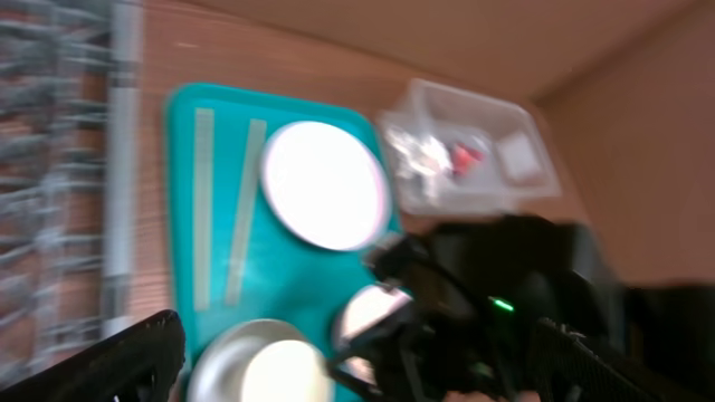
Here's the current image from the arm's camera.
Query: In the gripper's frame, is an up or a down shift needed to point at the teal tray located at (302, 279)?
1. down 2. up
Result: 1
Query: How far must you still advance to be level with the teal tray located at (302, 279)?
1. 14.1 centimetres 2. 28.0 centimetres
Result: 2
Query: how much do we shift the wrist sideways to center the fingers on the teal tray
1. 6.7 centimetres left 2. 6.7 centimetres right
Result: 1
